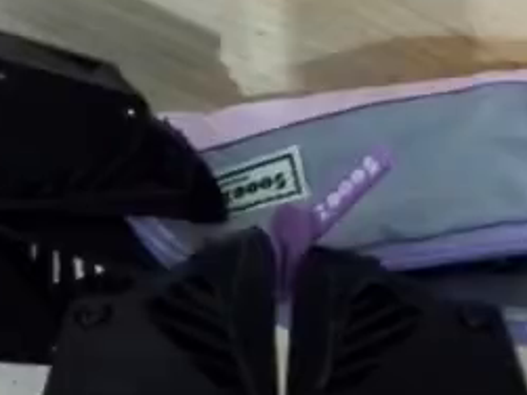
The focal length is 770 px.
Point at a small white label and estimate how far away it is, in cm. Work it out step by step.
Location: (263, 181)
Endpoints: (225, 195), (304, 170)
Span in pixels = sqrt((304 - 225)**2 + (195 - 170)**2) = 83 px
Real span ~ 2.5 cm
Depth = focal length * real span / span in pixels = 770 * 2.5 / 83 = 23.2 cm
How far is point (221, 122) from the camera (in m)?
0.295
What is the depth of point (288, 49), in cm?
30.7
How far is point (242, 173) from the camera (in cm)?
23.6
